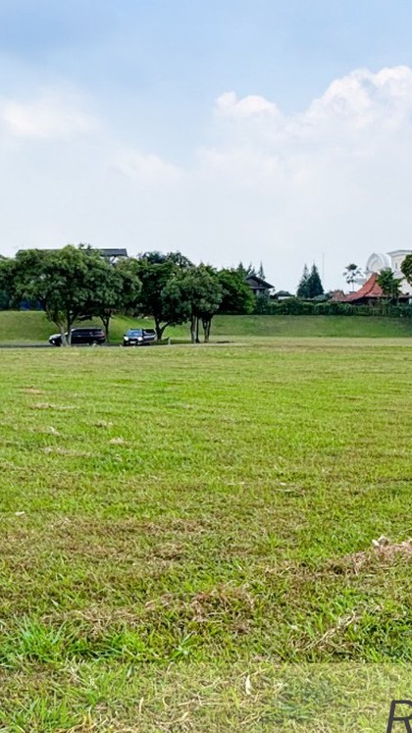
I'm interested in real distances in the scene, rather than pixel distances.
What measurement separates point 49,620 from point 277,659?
1.05m

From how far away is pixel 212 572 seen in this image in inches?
162

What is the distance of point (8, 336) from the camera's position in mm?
50863

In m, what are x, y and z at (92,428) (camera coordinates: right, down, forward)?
(-1.47, 0.76, 9.29)

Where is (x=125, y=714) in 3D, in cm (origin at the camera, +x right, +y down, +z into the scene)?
(-29, 117, 262)

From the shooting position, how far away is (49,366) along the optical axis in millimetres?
24211

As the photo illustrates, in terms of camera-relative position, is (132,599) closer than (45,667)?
No

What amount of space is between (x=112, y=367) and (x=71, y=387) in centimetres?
788

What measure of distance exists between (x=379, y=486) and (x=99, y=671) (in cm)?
384

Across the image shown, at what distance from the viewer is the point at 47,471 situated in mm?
6664

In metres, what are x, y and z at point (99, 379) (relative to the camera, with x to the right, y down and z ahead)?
(-2.75, 0.27, 18.30)

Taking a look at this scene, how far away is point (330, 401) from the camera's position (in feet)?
43.4

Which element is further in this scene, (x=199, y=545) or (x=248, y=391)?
(x=248, y=391)

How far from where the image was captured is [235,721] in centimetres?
259

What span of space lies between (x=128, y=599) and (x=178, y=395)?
10.4 metres

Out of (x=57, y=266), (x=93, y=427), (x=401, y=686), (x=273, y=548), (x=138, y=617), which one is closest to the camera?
(x=401, y=686)

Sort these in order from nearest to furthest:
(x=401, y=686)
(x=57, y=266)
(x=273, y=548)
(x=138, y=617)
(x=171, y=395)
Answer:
(x=401, y=686), (x=138, y=617), (x=273, y=548), (x=171, y=395), (x=57, y=266)

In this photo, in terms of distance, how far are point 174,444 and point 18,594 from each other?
4.69 m

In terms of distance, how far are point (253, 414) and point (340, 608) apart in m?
7.62

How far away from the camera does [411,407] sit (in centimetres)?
1240

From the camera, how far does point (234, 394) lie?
1431 cm

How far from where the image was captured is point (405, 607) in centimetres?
357

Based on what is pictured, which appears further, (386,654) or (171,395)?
(171,395)
